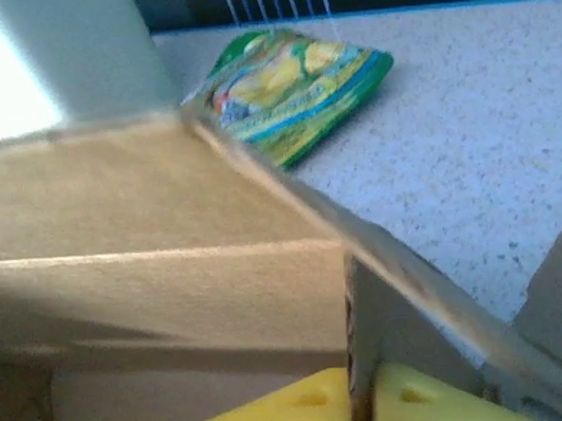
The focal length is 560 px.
farther one between the point at (x=155, y=29) and the point at (x=281, y=130):
the point at (x=155, y=29)
depth margin the point at (x=489, y=112) over the point at (x=407, y=378):
0.247 m
viewer distance to the point at (x=450, y=48):
0.401 m
closer: the point at (x=513, y=207) or the point at (x=138, y=75):
the point at (x=513, y=207)
